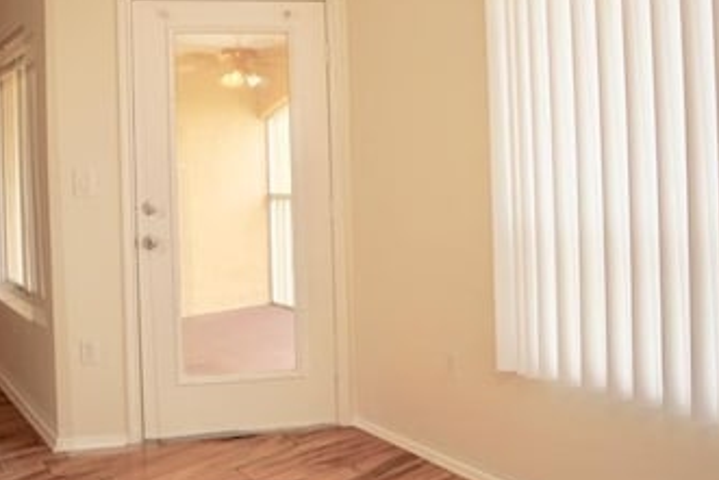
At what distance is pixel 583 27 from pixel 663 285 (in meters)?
0.86

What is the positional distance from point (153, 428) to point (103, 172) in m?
1.23

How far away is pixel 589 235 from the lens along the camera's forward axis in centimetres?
235

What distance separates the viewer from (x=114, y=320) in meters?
3.03

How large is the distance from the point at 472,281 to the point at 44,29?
2.17 meters

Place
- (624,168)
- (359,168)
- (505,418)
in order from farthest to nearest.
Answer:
(359,168) > (505,418) > (624,168)

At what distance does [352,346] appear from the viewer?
133 inches

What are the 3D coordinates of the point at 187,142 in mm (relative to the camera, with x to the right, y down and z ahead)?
(-825, -468, 3070)

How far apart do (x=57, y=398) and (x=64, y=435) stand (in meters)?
0.17

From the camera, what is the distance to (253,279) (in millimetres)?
3242

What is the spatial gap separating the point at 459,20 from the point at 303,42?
82 centimetres

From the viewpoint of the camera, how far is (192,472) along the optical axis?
2840 mm

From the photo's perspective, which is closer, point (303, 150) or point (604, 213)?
point (604, 213)

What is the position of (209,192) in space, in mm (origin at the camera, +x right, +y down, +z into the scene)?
(-730, -234, 3135)

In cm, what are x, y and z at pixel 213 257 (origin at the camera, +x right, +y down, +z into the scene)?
(-71, 8, 317)

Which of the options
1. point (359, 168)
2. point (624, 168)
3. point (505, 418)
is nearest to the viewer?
point (624, 168)

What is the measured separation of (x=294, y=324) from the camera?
329 centimetres

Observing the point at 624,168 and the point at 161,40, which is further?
the point at 161,40

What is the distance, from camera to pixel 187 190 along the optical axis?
3090mm

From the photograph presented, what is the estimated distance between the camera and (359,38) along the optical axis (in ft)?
10.3

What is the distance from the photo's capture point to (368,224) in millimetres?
3220

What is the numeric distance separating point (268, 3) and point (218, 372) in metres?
1.79

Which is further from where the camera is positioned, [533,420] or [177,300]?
[177,300]
